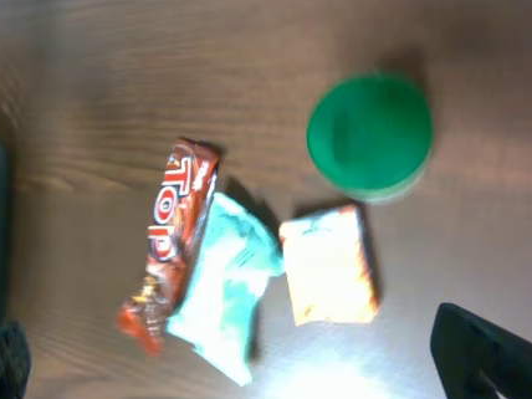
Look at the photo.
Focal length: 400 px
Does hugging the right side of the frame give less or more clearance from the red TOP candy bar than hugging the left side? more
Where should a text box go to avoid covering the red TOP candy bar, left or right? right
